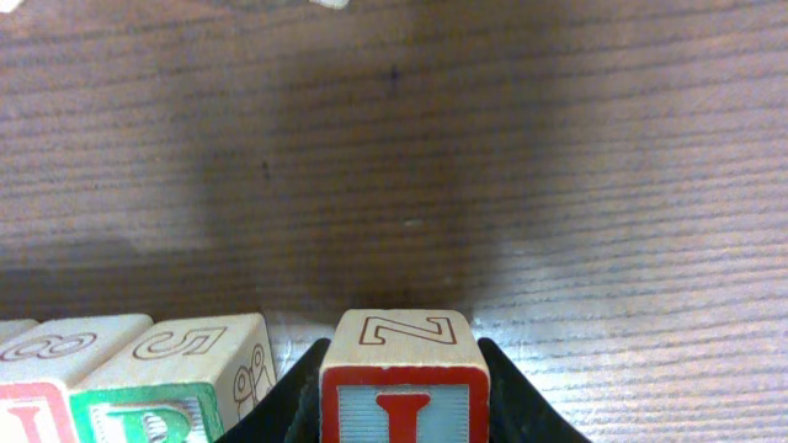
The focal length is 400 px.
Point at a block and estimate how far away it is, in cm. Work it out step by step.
Position in the image: (403, 368)
Opposite edges: (320, 376), (489, 376)
Size in pixels = 489 - 320 = 169 px
Physical size ~ 3.0 cm
Depth = focal length * physical size / size in pixels = 400 * 3.0 / 169 = 7.1 cm
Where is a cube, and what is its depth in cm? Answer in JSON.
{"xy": [51, 356], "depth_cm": 8.6}
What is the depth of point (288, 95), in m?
0.094
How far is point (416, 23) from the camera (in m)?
0.091
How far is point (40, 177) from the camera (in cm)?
9.9
